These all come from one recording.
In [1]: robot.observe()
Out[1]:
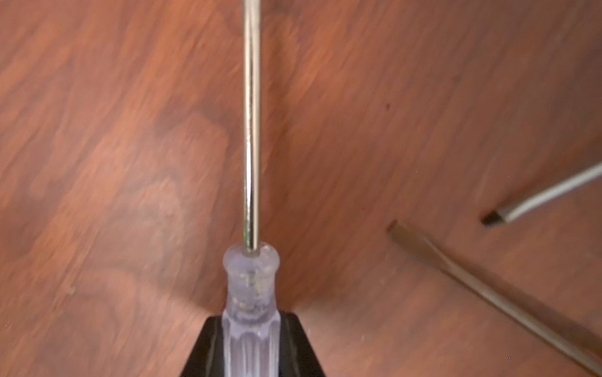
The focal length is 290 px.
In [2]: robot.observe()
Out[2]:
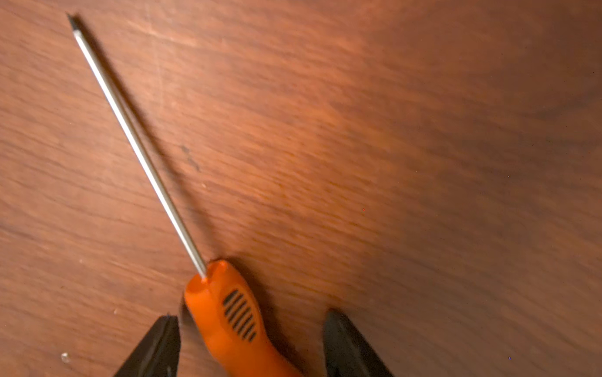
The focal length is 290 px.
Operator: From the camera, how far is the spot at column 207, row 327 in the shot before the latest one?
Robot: 8.2 centimeters
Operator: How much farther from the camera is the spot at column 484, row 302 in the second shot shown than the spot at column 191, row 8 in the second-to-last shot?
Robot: 2.6 centimeters
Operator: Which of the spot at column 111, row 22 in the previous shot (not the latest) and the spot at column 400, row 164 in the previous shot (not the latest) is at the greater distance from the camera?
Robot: The spot at column 400, row 164 in the previous shot (not the latest)
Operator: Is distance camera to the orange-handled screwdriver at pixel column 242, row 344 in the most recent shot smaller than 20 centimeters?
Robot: Yes
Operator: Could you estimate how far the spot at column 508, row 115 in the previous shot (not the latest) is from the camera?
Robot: 9.1 centimeters
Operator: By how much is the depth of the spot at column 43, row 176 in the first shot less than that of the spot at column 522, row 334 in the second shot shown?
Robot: 2.3 centimeters
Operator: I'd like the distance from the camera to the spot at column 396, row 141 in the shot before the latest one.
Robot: 8.9 centimeters
